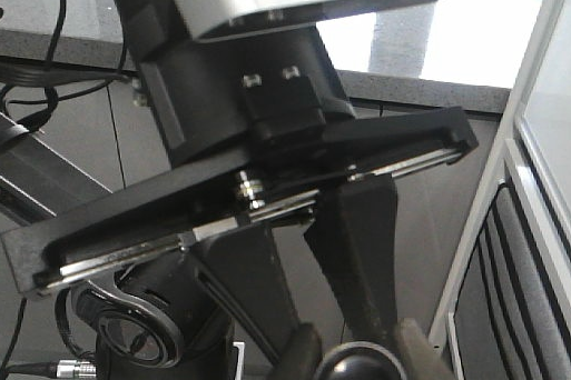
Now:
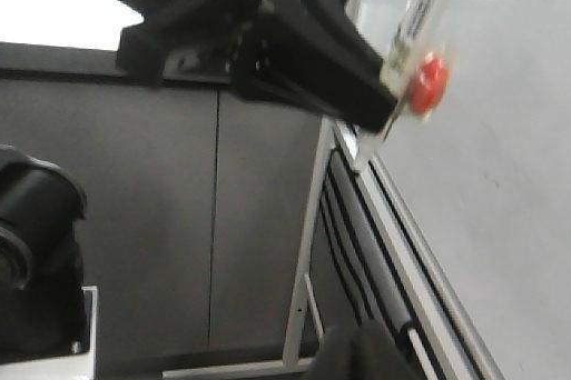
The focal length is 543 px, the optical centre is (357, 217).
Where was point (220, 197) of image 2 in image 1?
hidden
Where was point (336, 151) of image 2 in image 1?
[506, 188]
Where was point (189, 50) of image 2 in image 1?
moved
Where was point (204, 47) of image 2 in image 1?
moved
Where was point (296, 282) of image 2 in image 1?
[438, 316]
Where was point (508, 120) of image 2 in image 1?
out of view
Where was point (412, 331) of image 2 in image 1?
out of view
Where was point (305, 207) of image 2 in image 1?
[458, 239]
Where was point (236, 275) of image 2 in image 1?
hidden
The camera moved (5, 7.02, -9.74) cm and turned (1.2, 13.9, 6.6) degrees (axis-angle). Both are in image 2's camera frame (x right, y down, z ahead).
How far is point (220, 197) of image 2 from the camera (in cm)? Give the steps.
In image 1: hidden, so can't triangulate
Depth by eye ≈ 100.7 cm
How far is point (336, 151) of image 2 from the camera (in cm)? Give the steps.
In image 1: (506, 188)
Lens distortion: small
Corrected for the turn = (506, 188) rotated by (-1.2, -13.9, -6.6) degrees = (367, 191)
Shift in y = 191 − 151 = 40 px
Pixels from centre = 191 − 217 = -26 px
Depth = (focal length × move down − pixels from centre × move ahead) ÷ shift = (543 × 7.02 − (-26) × (-9.74)) ÷ 40 = (3811.86 − 253.24) ÷ 40 = 3558.62 ÷ 40 = 89.0 cm
